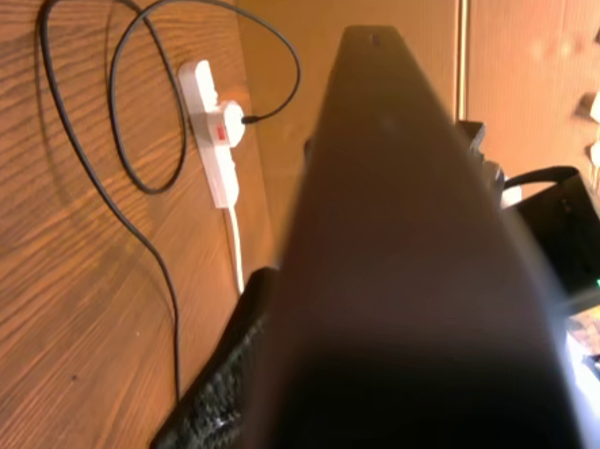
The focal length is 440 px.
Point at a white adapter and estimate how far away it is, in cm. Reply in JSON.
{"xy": [216, 118], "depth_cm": 55.5}
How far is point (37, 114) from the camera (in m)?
0.290
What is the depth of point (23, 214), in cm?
27.2
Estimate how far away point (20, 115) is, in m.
0.276
